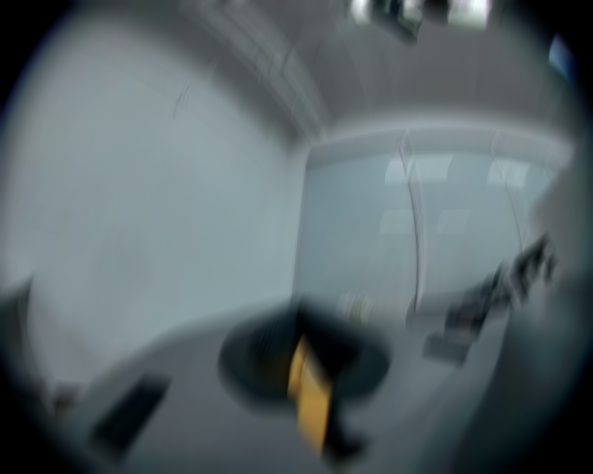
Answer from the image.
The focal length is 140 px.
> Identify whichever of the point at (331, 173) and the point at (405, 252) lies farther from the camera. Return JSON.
{"result": "point at (331, 173)"}
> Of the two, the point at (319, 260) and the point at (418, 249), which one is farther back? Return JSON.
{"result": "point at (319, 260)"}
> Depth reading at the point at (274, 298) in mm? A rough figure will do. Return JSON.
{"result_mm": 1325}
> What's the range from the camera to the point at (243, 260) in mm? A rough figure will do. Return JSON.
{"result_mm": 1104}
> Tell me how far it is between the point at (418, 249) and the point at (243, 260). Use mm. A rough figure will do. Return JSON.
{"result_mm": 1384}
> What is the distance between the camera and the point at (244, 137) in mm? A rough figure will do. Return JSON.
{"result_mm": 1072}
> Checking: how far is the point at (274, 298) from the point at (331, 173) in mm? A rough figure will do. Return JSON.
{"result_mm": 1405}
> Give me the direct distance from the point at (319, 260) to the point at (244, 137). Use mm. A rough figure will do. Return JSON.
{"result_mm": 1319}
